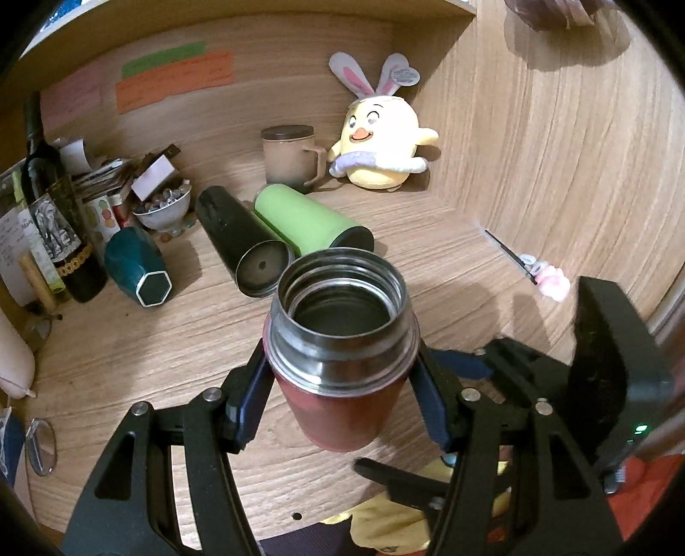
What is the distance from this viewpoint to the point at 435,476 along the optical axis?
0.133 meters

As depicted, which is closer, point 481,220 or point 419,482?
point 419,482

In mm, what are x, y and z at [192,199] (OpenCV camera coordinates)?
(-277, -143, 415)

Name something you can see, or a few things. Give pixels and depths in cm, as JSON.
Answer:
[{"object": "green tumbler", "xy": [308, 222], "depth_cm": 26.1}, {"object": "teal cup", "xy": [137, 265], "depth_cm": 20.9}, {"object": "plush chick", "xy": [381, 145], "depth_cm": 38.2}, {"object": "lidded mug", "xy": [291, 158], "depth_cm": 38.6}, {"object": "wooden desk", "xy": [128, 342], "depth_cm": 20.0}, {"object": "black tumbler", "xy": [244, 239], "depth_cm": 24.0}]

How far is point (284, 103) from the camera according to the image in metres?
0.396

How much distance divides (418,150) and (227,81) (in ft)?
1.245

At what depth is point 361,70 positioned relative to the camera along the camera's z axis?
37.8 cm

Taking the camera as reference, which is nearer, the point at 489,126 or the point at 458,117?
the point at 489,126

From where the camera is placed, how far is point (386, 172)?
15.57 inches

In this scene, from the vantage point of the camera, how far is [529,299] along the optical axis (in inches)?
10.33

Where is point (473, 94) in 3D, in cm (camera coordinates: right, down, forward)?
(20.3, -28.3, 29.7)

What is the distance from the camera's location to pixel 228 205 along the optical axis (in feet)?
0.951

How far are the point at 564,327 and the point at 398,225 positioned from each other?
0.898 ft

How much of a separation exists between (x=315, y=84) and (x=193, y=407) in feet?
1.711

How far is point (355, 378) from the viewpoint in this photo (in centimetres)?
7.8

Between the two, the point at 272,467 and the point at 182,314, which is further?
the point at 182,314

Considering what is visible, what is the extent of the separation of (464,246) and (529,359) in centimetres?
22.1

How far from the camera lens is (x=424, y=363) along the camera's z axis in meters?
0.092
